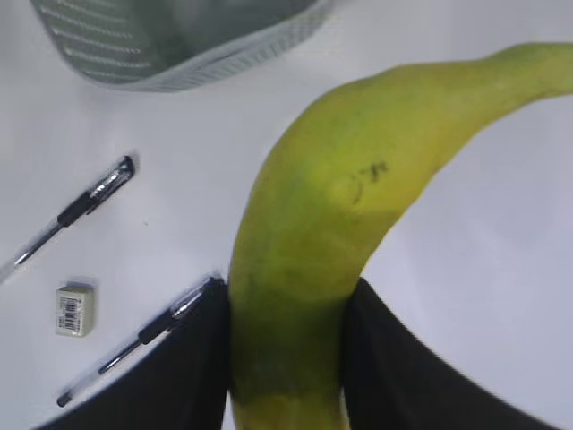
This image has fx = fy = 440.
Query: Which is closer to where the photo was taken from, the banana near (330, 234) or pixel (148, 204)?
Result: the banana near (330, 234)
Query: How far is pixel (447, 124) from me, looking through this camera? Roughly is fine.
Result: 9 cm
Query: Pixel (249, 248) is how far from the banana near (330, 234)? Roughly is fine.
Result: 2 cm
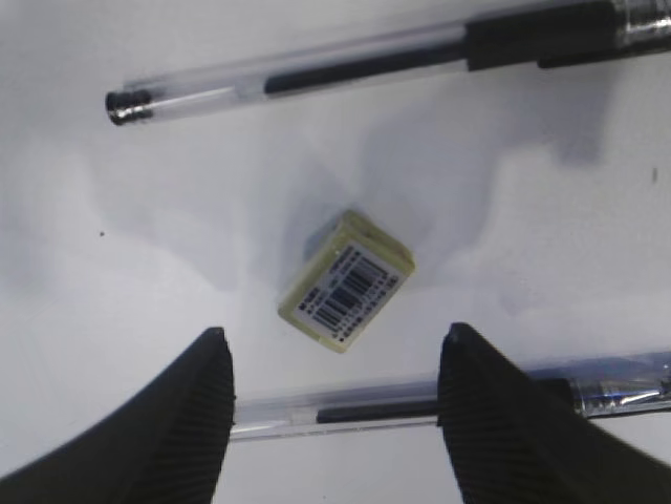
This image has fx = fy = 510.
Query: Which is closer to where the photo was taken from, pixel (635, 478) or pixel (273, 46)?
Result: pixel (635, 478)
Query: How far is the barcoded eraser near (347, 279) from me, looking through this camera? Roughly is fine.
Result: 13 cm
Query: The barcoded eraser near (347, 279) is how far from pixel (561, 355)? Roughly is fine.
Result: 7 cm
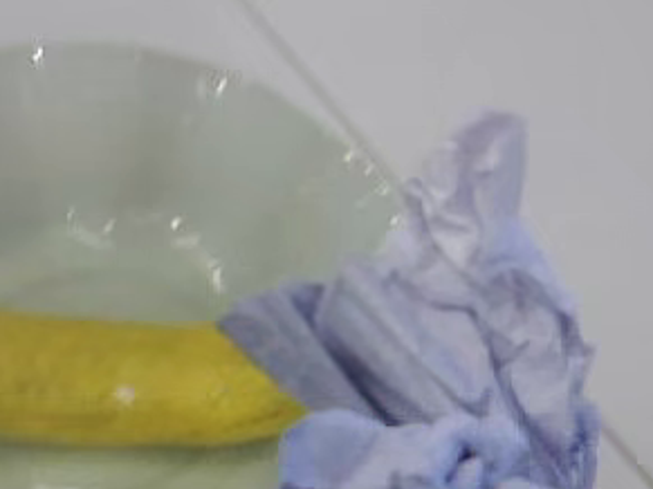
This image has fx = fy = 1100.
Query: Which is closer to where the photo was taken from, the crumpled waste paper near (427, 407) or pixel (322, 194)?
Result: the crumpled waste paper near (427, 407)
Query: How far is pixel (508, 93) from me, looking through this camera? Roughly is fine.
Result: 53 cm
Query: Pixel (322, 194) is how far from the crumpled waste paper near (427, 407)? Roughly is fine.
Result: 30 cm
